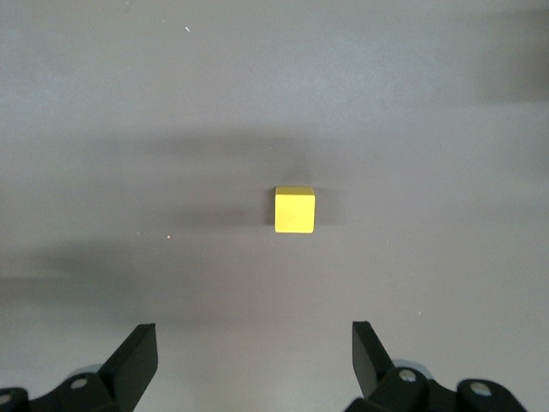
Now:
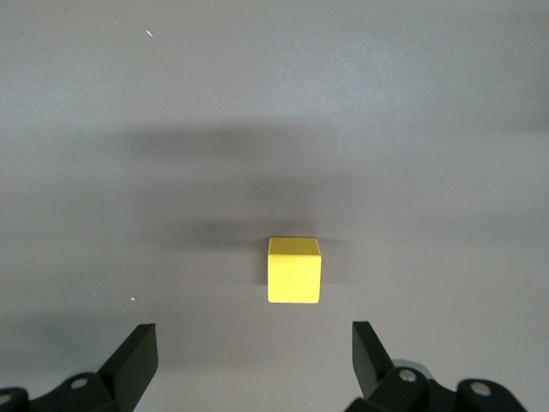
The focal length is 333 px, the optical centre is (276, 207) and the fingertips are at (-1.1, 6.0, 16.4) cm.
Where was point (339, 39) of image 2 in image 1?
[329, 34]
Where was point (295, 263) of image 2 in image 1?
[295, 201]
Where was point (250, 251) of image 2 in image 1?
[259, 198]
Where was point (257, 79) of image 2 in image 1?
[268, 64]
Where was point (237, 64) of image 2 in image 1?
[252, 53]
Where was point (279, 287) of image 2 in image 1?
[283, 220]
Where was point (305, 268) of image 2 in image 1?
[303, 204]
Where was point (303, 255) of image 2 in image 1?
[301, 194]
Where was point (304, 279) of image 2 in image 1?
[302, 213]
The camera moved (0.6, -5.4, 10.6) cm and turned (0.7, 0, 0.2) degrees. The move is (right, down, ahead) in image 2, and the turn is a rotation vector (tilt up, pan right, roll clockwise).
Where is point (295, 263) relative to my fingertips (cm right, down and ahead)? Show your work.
In image 1: (295, 201)
Lens distortion: small
Without the rotation = (295, 201) rotated by (-0.7, 0, -0.2) degrees = (295, 205)
Disparity in y = 205 - 263 = -58 px
Pixels from centre = 205 - 207 = -2 px
Depth = (focal length * move down - pixels from centre * move ahead) / disparity = (333 * (-5.4) - (-2) * 10.6) / (-58) = (-1798.2 - (-21.2)) / (-58) = -1777 / (-58) = 30.6 cm
Right of the camera = (x - centre x) * depth / focal length = (295 - 276) * 30.6 / 333 = 1.7 cm
Down from the camera = (y - centre y) * depth / focal length = (263 - 207) * 30.6 / 333 = 5.1 cm
From the fingertips = (right, down, depth) - fingertips = (1.7, 5.1, 30.6) - (-1.1, 6.0, 16.4) = (2.8, -0.9, 14.2) cm
Would closing now pinch that exact spot? no
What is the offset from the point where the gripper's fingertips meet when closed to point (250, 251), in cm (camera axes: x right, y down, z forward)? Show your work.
In image 1: (259, 198)
Lens distortion: small
Without the rotation = (259, 198) rotated by (-0.7, 0, -0.2) degrees = (259, 202)
Disparity in y = 202 - 251 = -49 px
Pixels from centre = 202 - 207 = -5 px
Depth = (focal length * move down - pixels from centre * move ahead) / disparity = (333 * (-5.4) - (-5) * 10.6) / (-49) = (-1798.2 - (-53)) / (-49) = -1745.2 / (-49) = 35.6 cm
Right of the camera = (x - centre x) * depth / focal length = (250 - 276) * 35.6 / 333 = -2.8 cm
Down from the camera = (y - centre y) * depth / focal length = (251 - 207) * 35.6 / 333 = 4.7 cm
From the fingertips = (right, down, depth) - fingertips = (-2.8, 4.7, 35.6) - (-1.1, 6.0, 16.4) = (-1.7, -1.3, 19.2) cm
Would closing now pinch that exact spot? no
